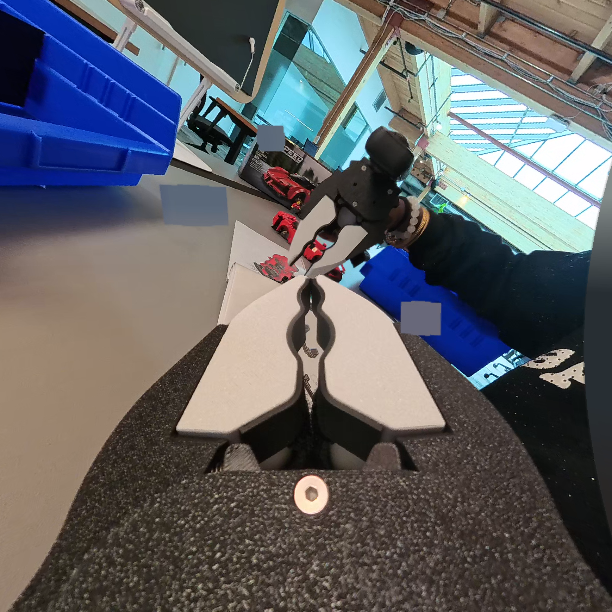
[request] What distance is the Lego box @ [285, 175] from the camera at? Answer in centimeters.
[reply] approx. 73.7 cm
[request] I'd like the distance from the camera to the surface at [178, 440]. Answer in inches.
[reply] approx. 2.5 in
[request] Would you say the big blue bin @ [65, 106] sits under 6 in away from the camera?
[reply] no
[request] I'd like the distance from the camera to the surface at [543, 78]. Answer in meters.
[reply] approx. 3.314 m
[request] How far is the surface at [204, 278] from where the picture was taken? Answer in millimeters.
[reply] approx. 264 mm
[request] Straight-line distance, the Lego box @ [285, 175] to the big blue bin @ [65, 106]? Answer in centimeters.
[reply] approx. 50.9 cm
